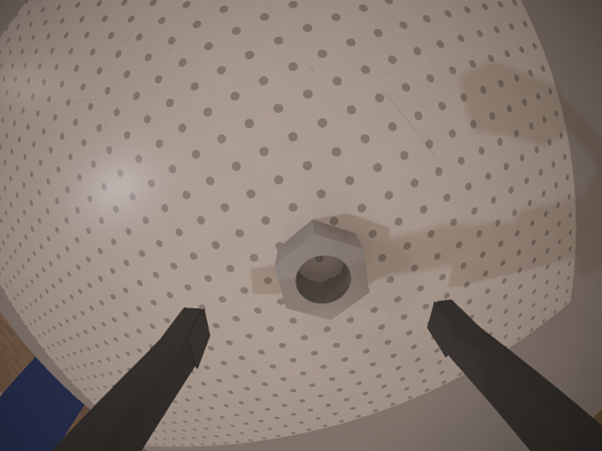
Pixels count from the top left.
Q1. the depth at the nut at [327, 291]? (Unit: cm)
A1. The depth is 10.9cm.

Q2. Tell me how far it is between the nut at [327, 291] and the spot at [255, 135]. (Unit: cm)
A2. That's roughly 6.7cm.

Q3. The spot at [198, 139] or the spot at [365, 316], farther from camera?
A3. The spot at [365, 316] is the more distant one.

Q4. What is the Euclidean distance between the spot at [365, 316] and the spot at [198, 139]? (Unit: cm)
A4. It comes to 10.7cm.

